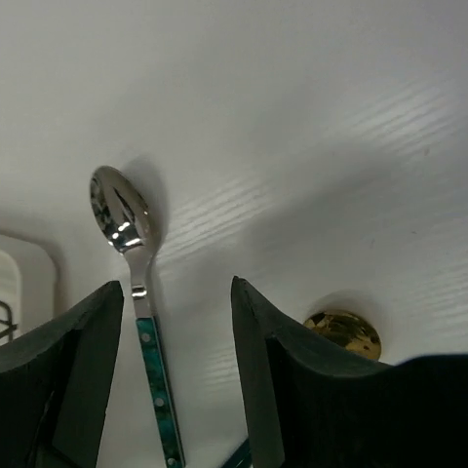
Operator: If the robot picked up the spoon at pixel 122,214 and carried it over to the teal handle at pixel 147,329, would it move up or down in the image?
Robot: down
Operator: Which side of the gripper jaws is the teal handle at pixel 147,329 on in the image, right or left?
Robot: left
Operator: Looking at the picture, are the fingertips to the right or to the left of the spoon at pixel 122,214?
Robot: right
